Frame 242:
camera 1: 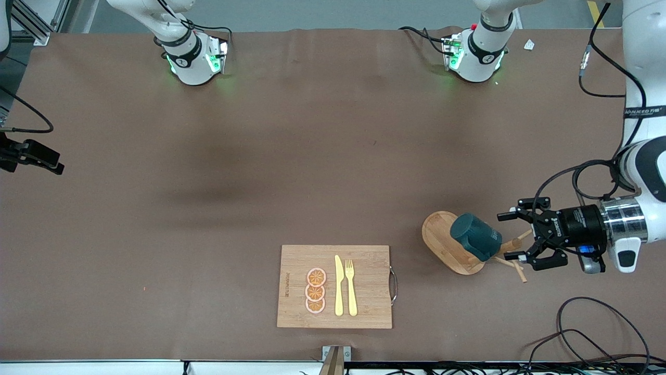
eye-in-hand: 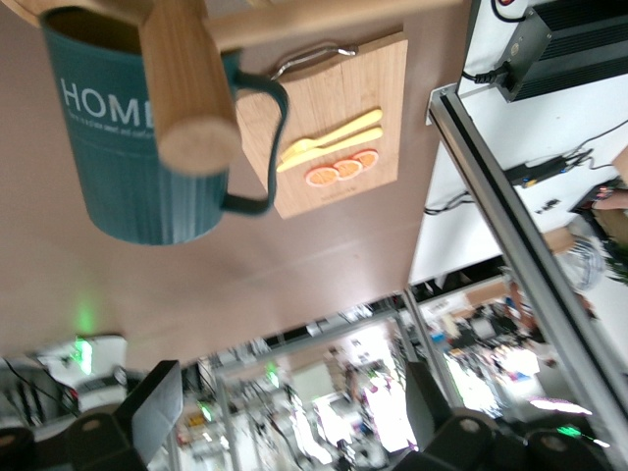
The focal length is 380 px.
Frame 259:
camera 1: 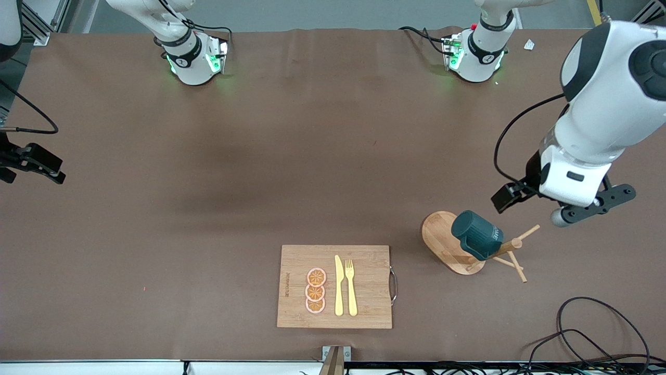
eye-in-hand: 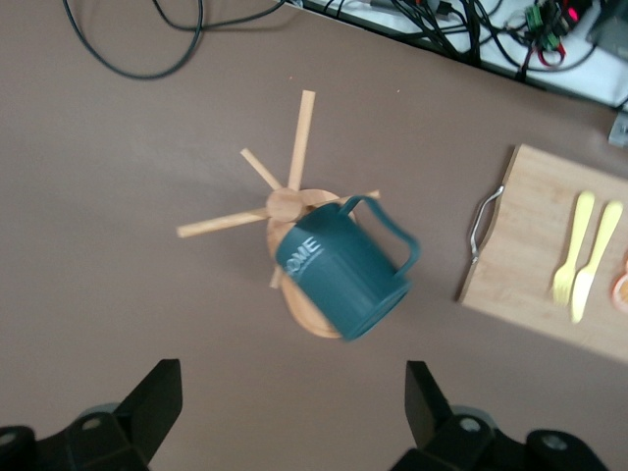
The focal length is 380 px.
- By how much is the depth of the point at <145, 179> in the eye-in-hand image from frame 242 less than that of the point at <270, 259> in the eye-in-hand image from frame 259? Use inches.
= 15.4
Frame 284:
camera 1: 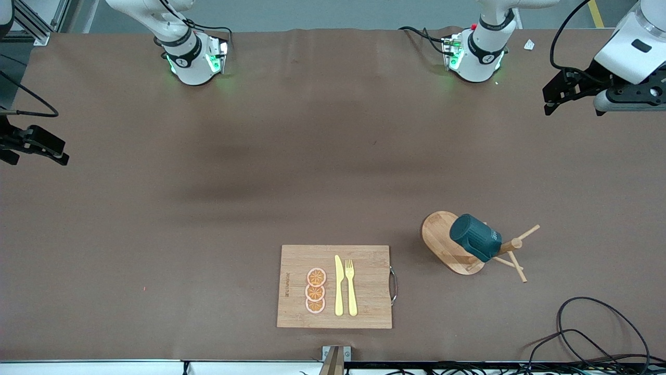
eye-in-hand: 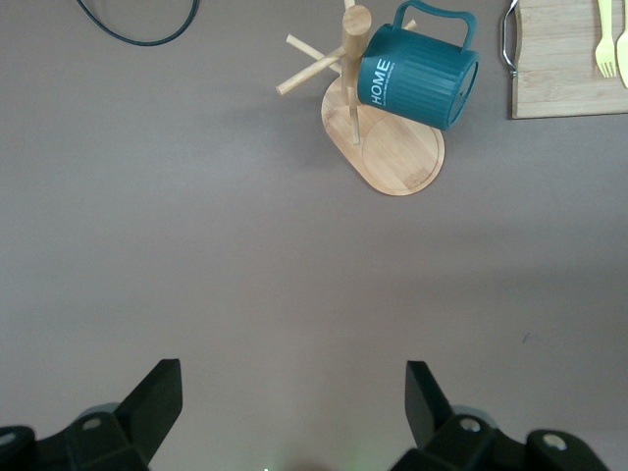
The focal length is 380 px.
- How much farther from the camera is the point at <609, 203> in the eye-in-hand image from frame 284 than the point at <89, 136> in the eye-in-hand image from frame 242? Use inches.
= 17.7
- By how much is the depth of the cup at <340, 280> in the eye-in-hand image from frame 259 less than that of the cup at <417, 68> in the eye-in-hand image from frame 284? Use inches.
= 2.0
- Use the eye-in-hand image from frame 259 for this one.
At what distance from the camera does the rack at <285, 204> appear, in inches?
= 10.3
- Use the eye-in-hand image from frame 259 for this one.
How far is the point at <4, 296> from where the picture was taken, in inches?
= 22.1
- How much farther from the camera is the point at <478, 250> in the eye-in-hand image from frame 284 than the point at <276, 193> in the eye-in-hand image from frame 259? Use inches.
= 14.1
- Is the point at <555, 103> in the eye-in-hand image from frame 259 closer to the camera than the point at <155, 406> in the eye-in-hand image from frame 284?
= Nope
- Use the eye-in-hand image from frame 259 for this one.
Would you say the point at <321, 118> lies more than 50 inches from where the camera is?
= Nope
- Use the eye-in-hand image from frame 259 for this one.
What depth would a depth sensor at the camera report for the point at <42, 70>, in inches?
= 21.6
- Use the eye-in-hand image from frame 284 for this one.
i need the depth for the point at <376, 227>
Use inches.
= 24.6
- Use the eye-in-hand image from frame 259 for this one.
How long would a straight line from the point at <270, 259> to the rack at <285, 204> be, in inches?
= 11.9
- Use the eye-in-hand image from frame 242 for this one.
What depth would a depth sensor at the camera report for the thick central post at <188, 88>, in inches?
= 4.2
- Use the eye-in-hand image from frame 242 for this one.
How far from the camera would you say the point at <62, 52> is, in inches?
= 5.1
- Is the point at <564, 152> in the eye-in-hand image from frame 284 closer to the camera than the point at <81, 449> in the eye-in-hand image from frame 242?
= Nope
